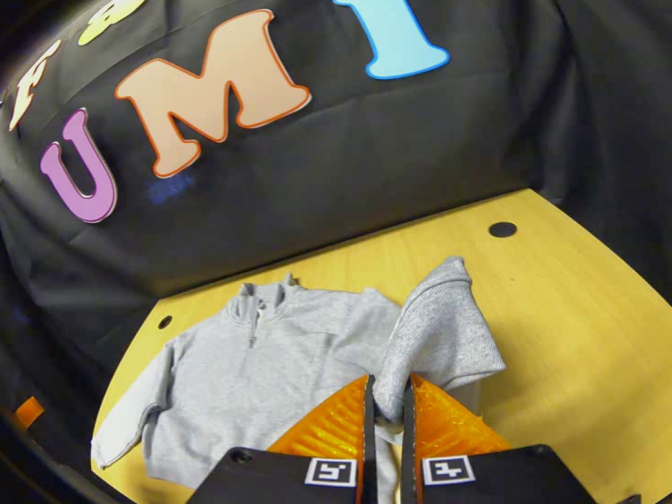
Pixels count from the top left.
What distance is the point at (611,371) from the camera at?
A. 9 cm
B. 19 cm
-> B
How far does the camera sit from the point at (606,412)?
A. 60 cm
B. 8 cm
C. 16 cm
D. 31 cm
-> C
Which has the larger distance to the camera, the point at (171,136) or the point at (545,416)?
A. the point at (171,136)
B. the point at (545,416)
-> A
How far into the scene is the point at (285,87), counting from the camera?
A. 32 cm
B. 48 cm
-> B
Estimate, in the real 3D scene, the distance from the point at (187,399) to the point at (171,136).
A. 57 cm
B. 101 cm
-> A
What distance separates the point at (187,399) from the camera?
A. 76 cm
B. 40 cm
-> B
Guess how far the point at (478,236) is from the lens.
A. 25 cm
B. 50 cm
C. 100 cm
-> B
